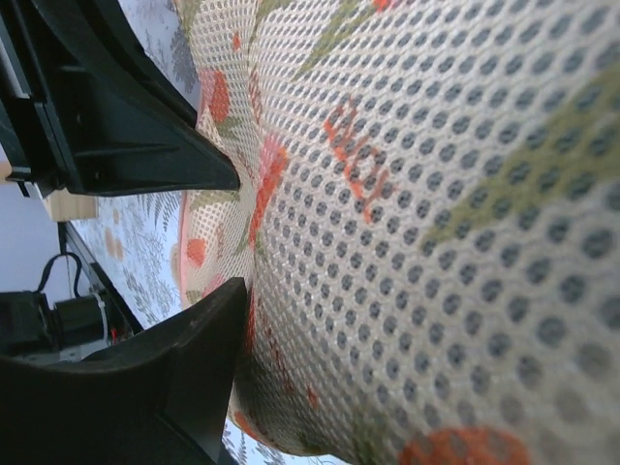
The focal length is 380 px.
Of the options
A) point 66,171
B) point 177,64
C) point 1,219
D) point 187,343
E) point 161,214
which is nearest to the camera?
point 187,343

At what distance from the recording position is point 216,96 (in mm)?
167

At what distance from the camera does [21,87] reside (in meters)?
0.161

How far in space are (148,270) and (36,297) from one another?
18.6cm

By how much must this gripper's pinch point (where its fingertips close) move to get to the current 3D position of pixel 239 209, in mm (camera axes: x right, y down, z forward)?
(-33, -32, 35)

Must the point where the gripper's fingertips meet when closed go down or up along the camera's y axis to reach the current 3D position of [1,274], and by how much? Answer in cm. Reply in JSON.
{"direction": "down", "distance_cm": 4.9}

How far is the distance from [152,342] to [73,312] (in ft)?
1.506

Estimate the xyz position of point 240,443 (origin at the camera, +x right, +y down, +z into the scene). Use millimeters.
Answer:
(-50, 148, 271)

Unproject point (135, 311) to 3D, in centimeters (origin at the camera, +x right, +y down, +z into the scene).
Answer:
(-19.7, 8.4, 42.6)

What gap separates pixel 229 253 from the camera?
0.180m

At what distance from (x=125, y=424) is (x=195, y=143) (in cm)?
15.2

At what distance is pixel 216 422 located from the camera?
98 mm

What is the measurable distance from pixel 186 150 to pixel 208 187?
0.022 meters

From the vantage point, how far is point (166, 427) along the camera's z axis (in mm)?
65

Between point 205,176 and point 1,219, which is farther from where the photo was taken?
point 1,219

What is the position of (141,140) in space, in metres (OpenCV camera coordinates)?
(-0.084, -0.048, 0.188)

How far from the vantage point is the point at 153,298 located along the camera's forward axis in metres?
0.371

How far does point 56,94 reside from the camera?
16.5 centimetres

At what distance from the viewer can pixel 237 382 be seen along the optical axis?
0.400ft

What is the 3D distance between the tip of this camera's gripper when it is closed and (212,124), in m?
0.093

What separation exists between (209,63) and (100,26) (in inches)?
2.60

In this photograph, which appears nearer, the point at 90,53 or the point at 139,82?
the point at 90,53

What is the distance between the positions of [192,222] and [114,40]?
9.7 cm

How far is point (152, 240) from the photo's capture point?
0.351 m

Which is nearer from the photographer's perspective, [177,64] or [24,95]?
[24,95]

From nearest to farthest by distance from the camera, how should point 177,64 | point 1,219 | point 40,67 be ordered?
1. point 40,67
2. point 177,64
3. point 1,219

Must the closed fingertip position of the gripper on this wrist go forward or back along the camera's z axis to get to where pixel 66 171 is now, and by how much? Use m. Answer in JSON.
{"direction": "forward", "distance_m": 0.036}
